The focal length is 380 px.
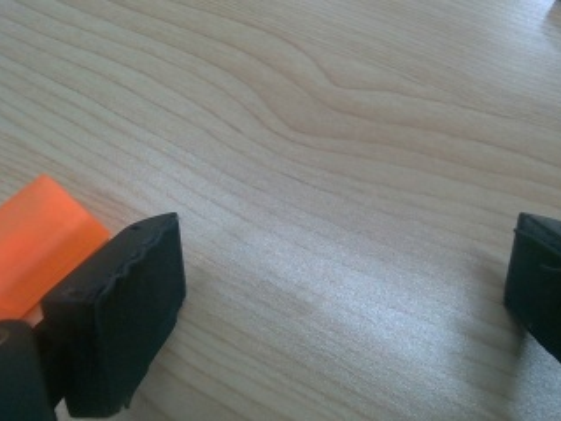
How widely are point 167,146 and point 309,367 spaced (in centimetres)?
8.1

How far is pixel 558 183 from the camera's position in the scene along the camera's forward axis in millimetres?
109

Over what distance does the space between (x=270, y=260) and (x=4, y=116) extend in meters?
0.108

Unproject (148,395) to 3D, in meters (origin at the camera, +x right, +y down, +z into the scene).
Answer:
(-0.031, 0.044, 0.092)

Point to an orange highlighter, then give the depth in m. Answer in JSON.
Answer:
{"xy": [14, 251], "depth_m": 0.094}

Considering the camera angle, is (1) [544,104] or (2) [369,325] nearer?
(2) [369,325]

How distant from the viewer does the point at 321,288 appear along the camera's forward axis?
10.0 cm

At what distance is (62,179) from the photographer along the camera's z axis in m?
0.123

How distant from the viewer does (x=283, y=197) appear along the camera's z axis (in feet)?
0.375

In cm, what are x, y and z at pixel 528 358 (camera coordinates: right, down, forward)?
(6.1, 3.6, 8.8)

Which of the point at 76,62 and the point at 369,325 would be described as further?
the point at 76,62

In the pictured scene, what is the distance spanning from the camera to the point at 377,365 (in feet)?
0.296

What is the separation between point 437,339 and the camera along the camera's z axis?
0.092m

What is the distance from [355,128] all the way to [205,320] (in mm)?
75

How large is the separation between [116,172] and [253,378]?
0.075 metres

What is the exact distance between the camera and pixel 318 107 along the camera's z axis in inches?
5.11

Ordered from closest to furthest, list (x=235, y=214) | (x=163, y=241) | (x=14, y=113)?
(x=163, y=241)
(x=235, y=214)
(x=14, y=113)

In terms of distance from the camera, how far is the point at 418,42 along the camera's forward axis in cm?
14.2
